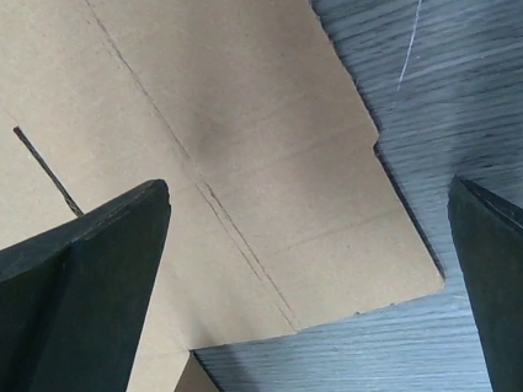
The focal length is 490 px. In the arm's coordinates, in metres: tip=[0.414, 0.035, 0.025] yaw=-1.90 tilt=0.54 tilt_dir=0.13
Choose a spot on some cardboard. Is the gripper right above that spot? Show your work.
Cardboard: at (111, 14)
Spot straight below the gripper: (314, 169)
Error right in the picture ≈ -0.067 m
Error up in the picture ≈ 0.048 m
Picture right, in the arm's axes = (cos(yaw), sin(yaw)) = (cos(-1.90), sin(-1.90)) = (-0.323, -0.946)
Picture up, in the arm's axes = (-sin(yaw), cos(yaw)) = (0.946, -0.323)
Move = error right × picture right + error up × picture up = -0.067 × (-0.323, -0.946) + 0.048 × (0.946, -0.323) = (0.067, 0.048) m
Target = tip + move = (0.414, 0.035) + (0.067, 0.048) = (0.481, 0.083) m
Distance to move = √(0.067² + 0.048²) = 0.082 m
Lined up (within 0.02 m)? 0.082 ≥ 0.02, so no
